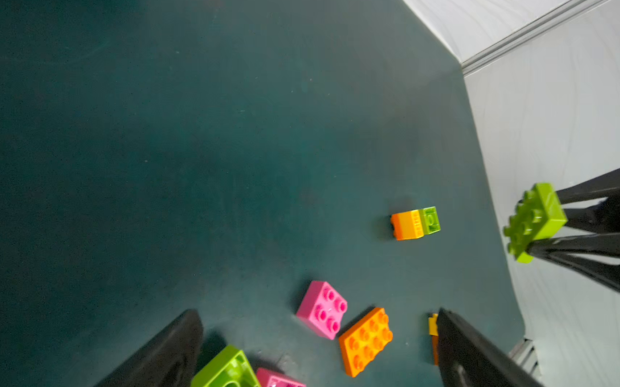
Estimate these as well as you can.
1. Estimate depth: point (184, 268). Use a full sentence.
The camera is separated from point (184, 268) by 15.9 centimeters.
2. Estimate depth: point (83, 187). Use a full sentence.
The camera is separated from point (83, 187) by 13.8 centimeters.
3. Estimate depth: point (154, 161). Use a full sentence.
The camera is separated from point (154, 161) by 16.1 centimeters.
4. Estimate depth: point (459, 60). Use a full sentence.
The camera is separated from point (459, 60) by 68.4 centimeters.
